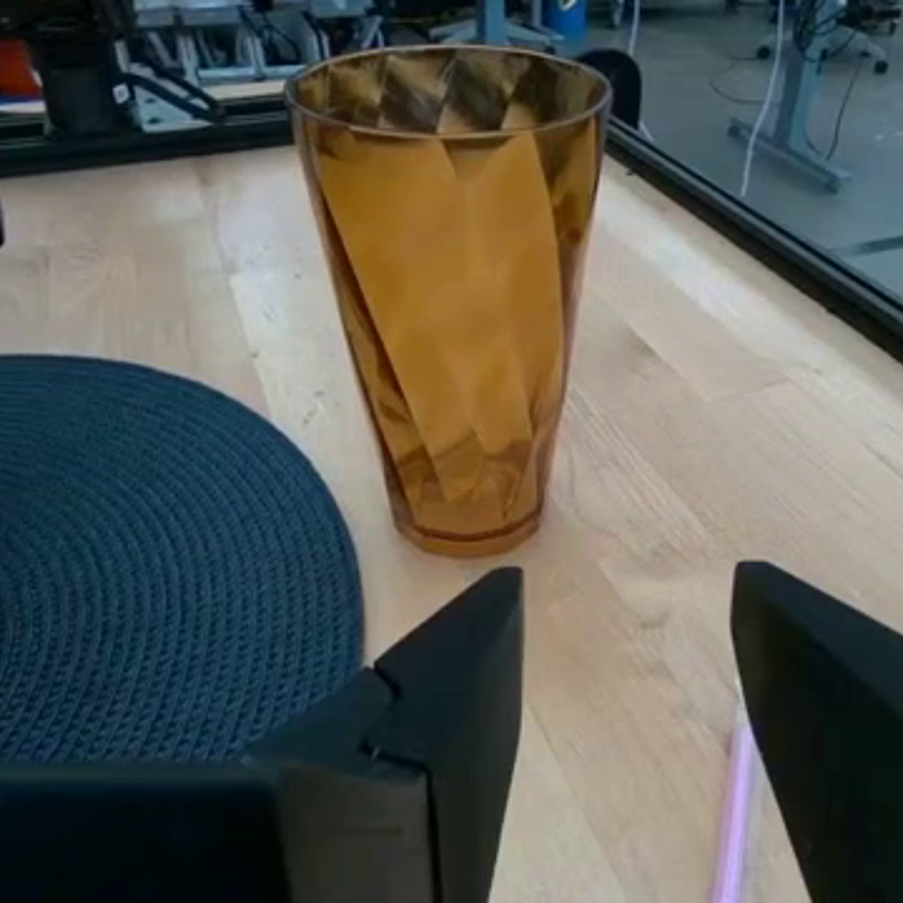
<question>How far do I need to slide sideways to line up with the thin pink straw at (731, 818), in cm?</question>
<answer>right 4.0</answer>
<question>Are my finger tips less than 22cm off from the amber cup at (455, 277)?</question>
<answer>Yep.</answer>
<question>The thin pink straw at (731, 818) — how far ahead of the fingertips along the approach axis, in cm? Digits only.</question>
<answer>7.7</answer>
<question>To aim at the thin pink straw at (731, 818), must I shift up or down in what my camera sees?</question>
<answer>down</answer>
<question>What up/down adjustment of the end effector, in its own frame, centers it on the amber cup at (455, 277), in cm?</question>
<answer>up 2.4</answer>
